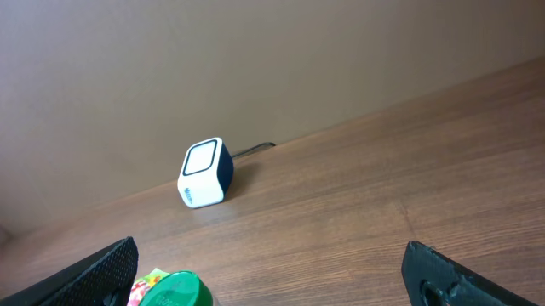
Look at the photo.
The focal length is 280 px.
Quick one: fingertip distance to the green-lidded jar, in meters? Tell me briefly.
Looks like 0.184 meters.
